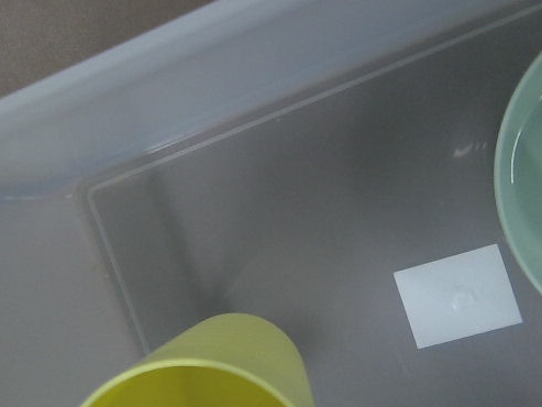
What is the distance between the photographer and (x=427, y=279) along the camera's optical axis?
0.222m

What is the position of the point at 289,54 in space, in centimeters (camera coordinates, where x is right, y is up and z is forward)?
(0.7, 5.2, 17.8)

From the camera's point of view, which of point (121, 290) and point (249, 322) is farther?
point (121, 290)

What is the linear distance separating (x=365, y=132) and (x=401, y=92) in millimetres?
23

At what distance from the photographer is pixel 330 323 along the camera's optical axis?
0.231 meters

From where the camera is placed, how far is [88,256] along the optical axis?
0.249 m

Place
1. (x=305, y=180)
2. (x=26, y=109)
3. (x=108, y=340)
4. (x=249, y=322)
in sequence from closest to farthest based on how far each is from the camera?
(x=26, y=109) → (x=249, y=322) → (x=305, y=180) → (x=108, y=340)

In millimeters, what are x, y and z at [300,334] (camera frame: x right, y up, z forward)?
(14, -60, 234)

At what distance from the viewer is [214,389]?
22.0 centimetres

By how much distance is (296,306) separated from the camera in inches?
9.17

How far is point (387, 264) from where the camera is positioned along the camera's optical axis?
22.5 centimetres

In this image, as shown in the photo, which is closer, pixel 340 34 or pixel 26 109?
pixel 26 109

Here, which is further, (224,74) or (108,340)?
(108,340)

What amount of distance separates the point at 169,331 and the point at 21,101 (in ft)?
0.465

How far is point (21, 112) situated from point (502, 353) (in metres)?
0.206

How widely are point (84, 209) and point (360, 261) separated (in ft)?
0.436

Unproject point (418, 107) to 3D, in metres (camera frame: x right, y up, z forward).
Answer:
(0.063, 0.041, 0.217)

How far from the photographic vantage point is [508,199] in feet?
0.697

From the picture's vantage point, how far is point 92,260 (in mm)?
249

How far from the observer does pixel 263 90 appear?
21.5cm

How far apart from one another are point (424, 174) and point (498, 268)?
2.00 inches

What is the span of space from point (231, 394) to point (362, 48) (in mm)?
153

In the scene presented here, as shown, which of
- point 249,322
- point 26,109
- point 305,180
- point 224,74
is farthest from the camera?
point 305,180
